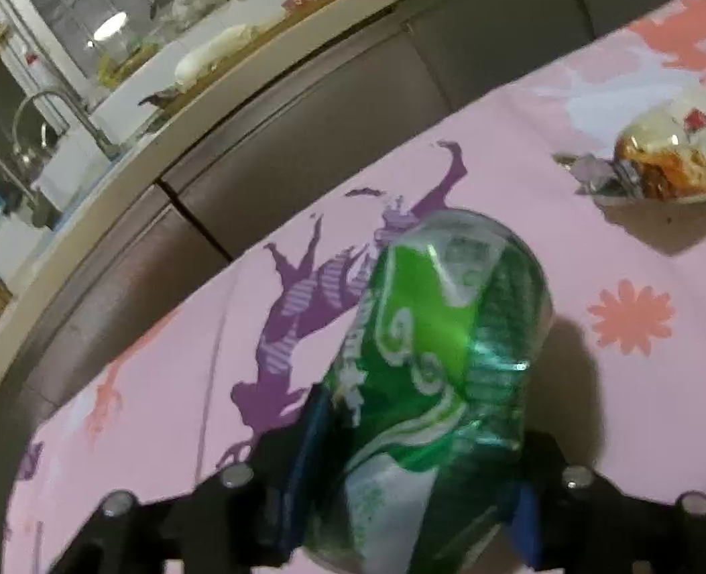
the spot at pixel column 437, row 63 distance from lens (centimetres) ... 51.9
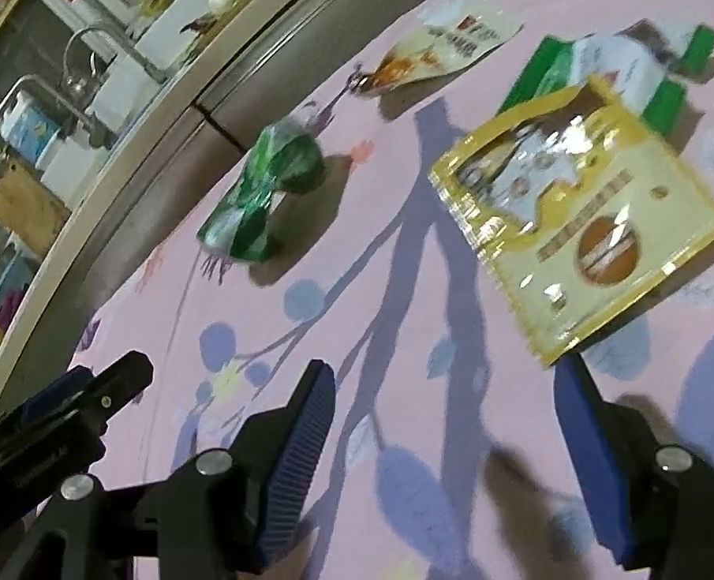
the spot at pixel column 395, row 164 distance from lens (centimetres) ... 28.0
